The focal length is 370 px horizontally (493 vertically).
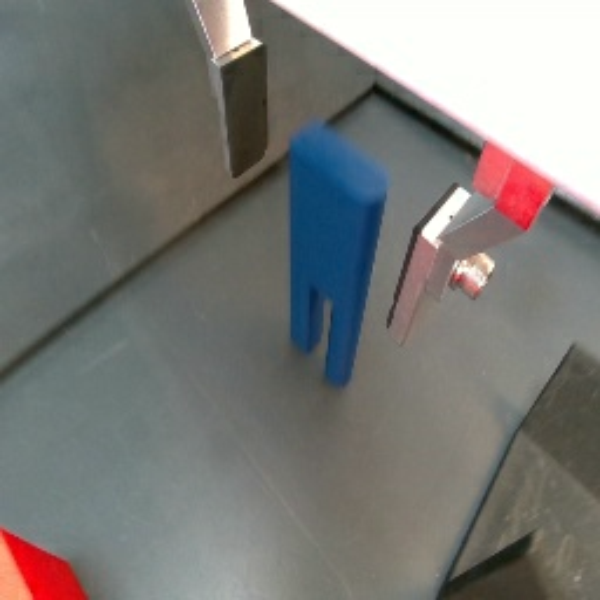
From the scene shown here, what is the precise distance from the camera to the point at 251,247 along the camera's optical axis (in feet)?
0.814

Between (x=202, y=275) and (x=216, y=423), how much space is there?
7.8 cm

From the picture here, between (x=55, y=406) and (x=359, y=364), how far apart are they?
16.5 centimetres

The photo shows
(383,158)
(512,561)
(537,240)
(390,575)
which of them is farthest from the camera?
(383,158)

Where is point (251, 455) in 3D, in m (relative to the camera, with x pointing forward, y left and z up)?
(0.182, 0.020, -0.057)

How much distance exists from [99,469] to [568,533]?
0.217 meters

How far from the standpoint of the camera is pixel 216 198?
0.836 ft

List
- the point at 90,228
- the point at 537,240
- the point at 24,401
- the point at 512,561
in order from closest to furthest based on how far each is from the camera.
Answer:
the point at 512,561, the point at 24,401, the point at 90,228, the point at 537,240

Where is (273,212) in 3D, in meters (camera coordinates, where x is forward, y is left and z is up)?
(0.264, 0.014, 0.049)

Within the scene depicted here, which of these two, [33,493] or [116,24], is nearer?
[33,493]

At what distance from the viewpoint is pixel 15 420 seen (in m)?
0.189

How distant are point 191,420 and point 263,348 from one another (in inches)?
1.95

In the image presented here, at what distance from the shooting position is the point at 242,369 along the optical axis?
0.205m

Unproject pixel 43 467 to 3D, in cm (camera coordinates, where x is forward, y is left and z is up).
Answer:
(17.8, 12.3, -6.1)

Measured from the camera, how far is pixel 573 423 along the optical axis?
0.560ft

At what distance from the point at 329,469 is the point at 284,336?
2.49 inches

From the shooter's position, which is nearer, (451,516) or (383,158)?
(451,516)

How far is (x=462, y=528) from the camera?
0.167m

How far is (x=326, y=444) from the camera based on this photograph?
18.5 cm

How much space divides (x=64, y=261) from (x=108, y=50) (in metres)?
0.098

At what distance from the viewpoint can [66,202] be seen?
0.208 metres

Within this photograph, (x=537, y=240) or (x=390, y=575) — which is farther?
(x=537, y=240)

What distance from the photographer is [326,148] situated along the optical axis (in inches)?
5.24
